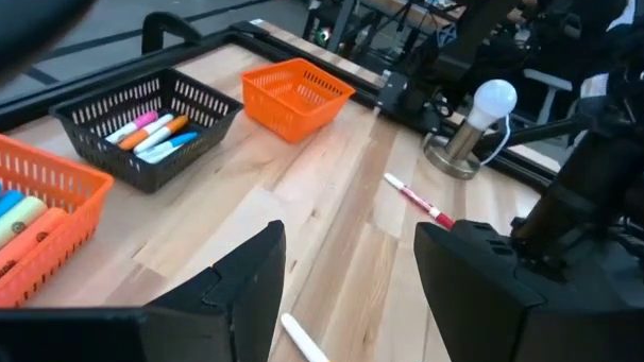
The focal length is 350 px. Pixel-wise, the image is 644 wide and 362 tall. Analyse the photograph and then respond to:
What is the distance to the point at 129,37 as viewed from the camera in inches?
89.98

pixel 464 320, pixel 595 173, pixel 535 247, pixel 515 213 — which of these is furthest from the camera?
pixel 515 213

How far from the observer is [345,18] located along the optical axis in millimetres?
1760

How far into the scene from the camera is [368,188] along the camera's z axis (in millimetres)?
456

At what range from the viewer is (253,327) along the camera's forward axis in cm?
7.3

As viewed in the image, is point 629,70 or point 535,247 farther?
point 535,247

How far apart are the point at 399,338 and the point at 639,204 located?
8.17 inches

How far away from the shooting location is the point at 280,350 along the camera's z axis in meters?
0.263

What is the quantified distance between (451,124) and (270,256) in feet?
2.027

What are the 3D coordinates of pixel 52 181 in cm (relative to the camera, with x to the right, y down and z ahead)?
(-20.9, 0.0, 26.4)

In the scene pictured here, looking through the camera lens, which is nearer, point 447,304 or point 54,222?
point 447,304

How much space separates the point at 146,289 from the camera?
0.867 feet

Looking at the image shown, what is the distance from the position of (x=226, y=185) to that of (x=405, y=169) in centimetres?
27.4

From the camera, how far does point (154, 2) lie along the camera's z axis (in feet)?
9.306

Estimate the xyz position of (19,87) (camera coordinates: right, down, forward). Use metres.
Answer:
(-1.424, -0.441, 1.605)

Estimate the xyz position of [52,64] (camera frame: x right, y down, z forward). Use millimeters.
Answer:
(-1433, -622, 1811)

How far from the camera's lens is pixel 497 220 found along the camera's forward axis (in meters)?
0.501

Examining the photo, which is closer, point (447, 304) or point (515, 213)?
point (447, 304)

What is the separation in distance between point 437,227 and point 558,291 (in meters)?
0.040

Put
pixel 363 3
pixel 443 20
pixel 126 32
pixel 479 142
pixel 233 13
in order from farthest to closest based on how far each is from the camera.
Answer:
pixel 233 13, pixel 126 32, pixel 363 3, pixel 443 20, pixel 479 142

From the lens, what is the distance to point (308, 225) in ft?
1.218

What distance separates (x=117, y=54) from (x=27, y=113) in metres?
2.116

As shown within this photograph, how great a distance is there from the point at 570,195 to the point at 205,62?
530 mm
